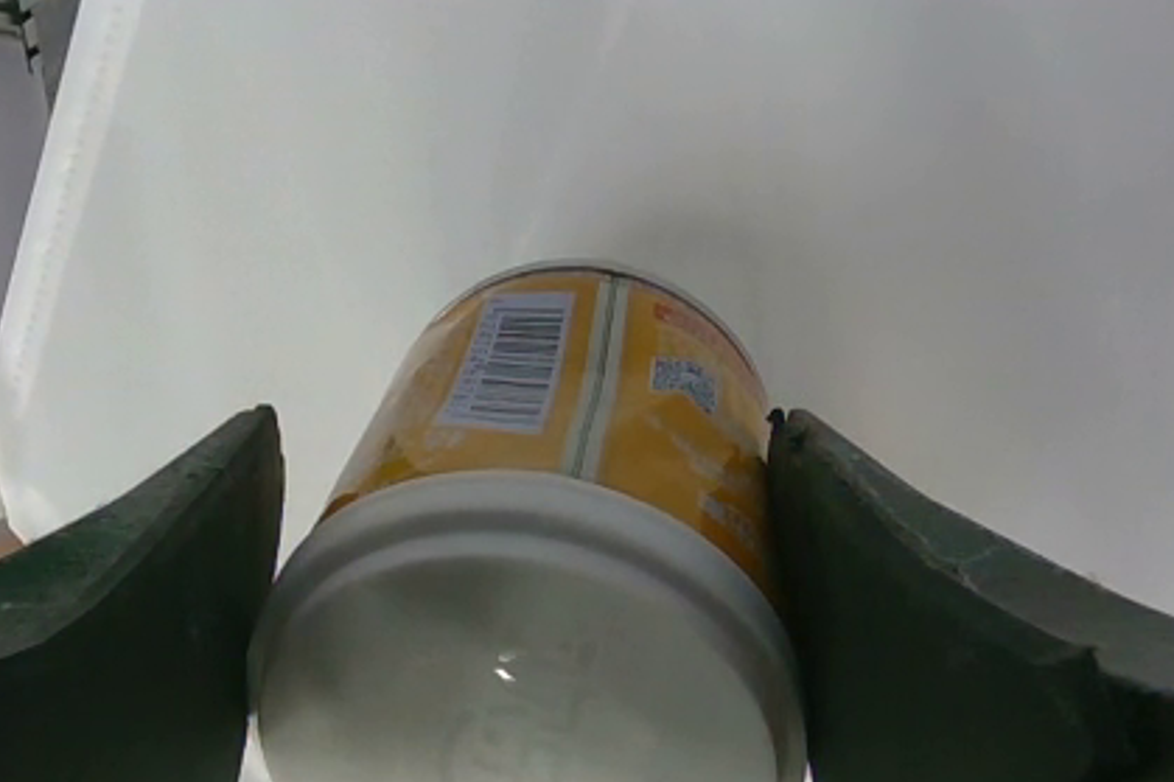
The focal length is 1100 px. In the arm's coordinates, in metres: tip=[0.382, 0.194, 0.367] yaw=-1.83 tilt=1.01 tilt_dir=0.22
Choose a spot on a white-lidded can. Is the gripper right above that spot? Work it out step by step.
White-lidded can: pixel (522, 660)
Spot straight below the gripper: (524, 449)
Gap right in the image ≈ 0.029 m
Gap up in the image ≈ -0.012 m
Image right, in the arm's axes = (cos(yaw), sin(yaw)) = (cos(-1.83), sin(-1.83)) = (-0.256, -0.967)
Image up, in the arm's axes = (-sin(yaw), cos(yaw)) = (0.967, -0.256)
Move = gap right · image right + gap up · image up = 0.029 · (-0.256, -0.967) + (-0.012) · (0.967, -0.256) = (-0.019, -0.025) m
New position = tip + move = (0.382, 0.194) + (-0.019, -0.025) = (0.363, 0.169) m
Length of the move = √((-0.019)² + (-0.025)²) = 0.031 m
Lined up (within 0.02 m)? 0.031 ≥ 0.02, so no
